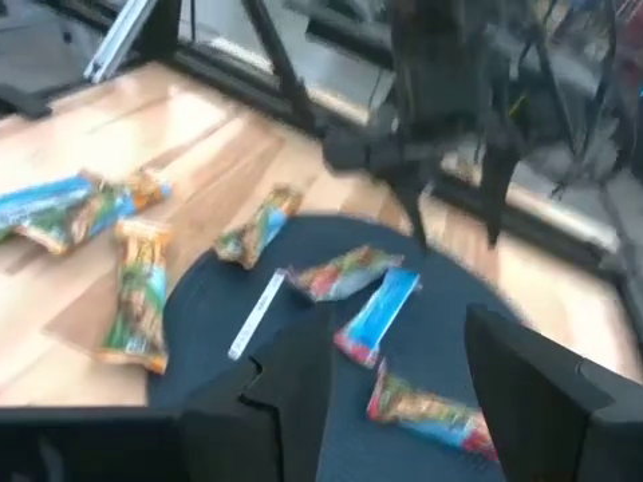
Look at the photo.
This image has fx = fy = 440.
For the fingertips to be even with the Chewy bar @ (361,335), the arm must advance 0.215 m.
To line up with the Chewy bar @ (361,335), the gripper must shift left.
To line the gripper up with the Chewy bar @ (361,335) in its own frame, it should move 0.011 m to the left and 0.141 m down.
